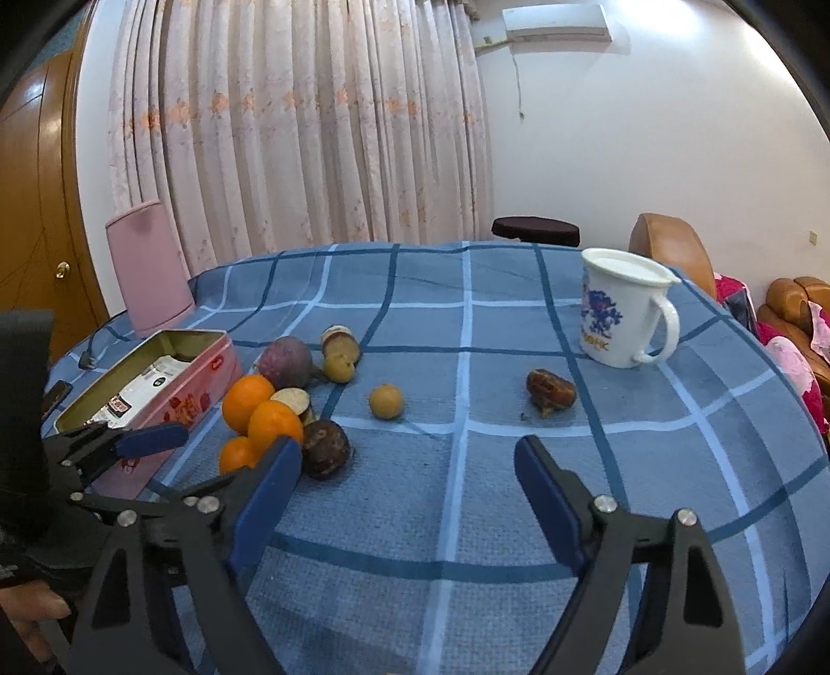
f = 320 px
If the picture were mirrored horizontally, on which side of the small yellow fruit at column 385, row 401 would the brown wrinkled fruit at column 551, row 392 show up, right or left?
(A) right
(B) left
B
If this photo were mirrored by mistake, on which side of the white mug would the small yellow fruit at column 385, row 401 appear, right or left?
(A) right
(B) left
A
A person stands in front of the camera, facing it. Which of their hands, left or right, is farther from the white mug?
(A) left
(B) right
B
